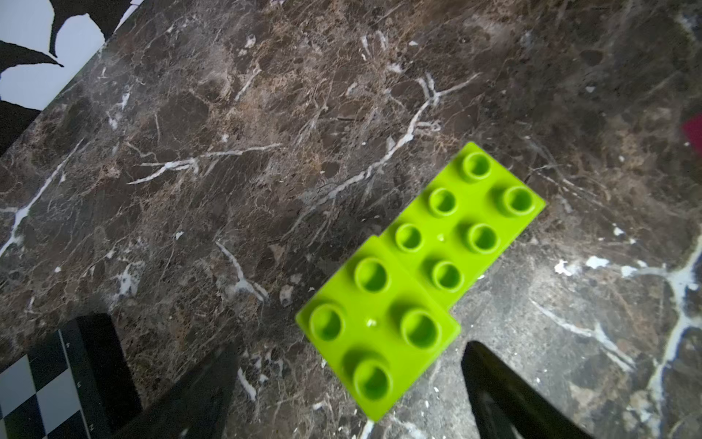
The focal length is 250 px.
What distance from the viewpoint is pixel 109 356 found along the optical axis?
0.210 meters

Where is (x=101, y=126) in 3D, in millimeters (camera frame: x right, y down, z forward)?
(-278, -92, 280)

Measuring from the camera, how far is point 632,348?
17.1 cm

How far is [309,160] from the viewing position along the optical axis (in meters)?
0.235

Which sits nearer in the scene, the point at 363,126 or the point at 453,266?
the point at 453,266

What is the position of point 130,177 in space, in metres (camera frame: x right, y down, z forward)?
(-0.226, -0.035, 0.260)

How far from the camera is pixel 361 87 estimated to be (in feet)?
0.798

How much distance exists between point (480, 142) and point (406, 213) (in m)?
0.174

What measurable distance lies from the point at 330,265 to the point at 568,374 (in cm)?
18.5

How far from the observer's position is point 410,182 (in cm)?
21.7

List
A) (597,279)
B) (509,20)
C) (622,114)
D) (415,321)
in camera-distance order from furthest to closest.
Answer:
(509,20), (622,114), (597,279), (415,321)

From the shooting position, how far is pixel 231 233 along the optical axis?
0.230 meters

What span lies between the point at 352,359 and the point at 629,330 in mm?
233

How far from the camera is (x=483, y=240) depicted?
0.078 meters

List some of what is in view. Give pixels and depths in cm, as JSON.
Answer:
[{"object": "top lime brick", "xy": [379, 326], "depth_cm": 6.1}]

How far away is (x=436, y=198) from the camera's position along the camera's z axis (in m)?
0.082

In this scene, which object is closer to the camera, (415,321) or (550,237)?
(415,321)

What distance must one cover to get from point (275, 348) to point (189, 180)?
17.5cm
